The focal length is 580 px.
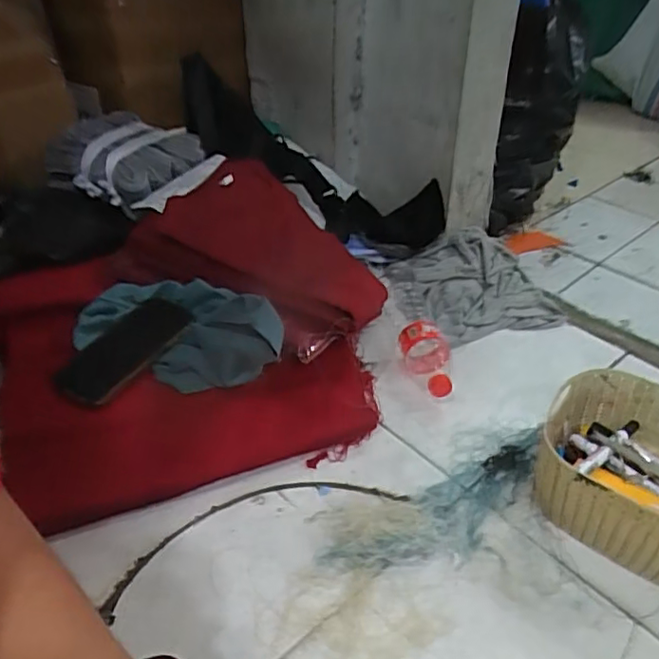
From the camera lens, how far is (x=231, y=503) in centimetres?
67.0

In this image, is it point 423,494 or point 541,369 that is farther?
point 541,369

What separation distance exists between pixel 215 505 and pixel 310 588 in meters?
0.147

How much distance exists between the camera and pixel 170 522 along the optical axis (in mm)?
645

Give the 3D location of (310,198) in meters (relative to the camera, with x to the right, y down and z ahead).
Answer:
(-0.034, -0.229, 1.025)

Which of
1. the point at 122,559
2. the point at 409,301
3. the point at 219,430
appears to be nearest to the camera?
the point at 122,559

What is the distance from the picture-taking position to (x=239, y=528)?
0.646 m

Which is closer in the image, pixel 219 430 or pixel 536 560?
pixel 536 560

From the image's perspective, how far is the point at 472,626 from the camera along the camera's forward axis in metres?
0.563

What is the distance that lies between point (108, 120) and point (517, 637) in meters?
1.064

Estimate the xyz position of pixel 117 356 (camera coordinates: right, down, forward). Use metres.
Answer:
(-0.260, 0.033, 0.717)

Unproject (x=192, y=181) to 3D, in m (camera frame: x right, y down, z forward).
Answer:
(-0.209, -0.225, 0.891)

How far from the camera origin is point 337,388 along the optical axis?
2.396 feet

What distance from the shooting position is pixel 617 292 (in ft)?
3.898

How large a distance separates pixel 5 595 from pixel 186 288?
495 millimetres

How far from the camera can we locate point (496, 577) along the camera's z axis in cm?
60.0

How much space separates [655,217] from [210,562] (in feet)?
4.335

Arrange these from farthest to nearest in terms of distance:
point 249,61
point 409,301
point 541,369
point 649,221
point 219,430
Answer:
1. point 649,221
2. point 249,61
3. point 409,301
4. point 541,369
5. point 219,430

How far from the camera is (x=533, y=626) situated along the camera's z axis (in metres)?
0.567

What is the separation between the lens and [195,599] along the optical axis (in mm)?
585

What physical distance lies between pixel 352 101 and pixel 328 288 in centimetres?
55.8

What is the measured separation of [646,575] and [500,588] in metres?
0.147

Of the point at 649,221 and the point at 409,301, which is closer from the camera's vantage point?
the point at 409,301
